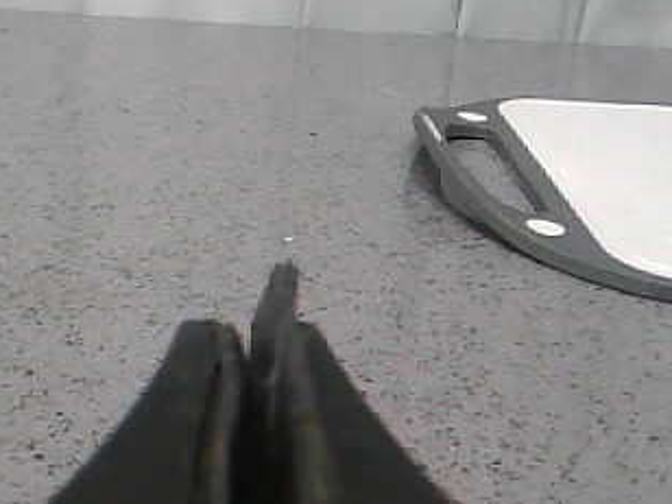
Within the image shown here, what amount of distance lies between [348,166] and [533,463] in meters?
0.23

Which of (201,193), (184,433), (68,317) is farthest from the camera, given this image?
(201,193)

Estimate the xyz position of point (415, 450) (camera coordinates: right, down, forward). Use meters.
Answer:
(0.022, 0.056, 0.314)

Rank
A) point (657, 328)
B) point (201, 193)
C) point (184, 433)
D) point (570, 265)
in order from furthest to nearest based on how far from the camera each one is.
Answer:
point (201, 193) → point (570, 265) → point (657, 328) → point (184, 433)

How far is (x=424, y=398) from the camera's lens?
325 mm

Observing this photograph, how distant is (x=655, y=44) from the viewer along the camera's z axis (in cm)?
82.0

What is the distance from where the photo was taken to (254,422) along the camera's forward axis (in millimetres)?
114

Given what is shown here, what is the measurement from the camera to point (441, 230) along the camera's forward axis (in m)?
0.45

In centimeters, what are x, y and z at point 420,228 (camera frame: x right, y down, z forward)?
(3.4, -1.0, 44.5)

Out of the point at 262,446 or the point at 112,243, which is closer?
the point at 262,446

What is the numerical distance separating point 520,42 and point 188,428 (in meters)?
0.73

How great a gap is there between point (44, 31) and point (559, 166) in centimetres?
37.0

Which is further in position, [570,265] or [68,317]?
[570,265]

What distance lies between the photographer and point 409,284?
0.40 metres

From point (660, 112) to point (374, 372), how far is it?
13.54 inches

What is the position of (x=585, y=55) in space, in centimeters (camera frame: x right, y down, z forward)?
(17.6, -13.9, 76.3)

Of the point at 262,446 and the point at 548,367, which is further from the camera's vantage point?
the point at 548,367

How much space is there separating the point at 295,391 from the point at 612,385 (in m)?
0.26

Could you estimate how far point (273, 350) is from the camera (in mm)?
118

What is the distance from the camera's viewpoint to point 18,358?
32.1 centimetres

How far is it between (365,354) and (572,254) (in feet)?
0.37

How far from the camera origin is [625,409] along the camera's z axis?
13.04 inches

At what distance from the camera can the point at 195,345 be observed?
115mm
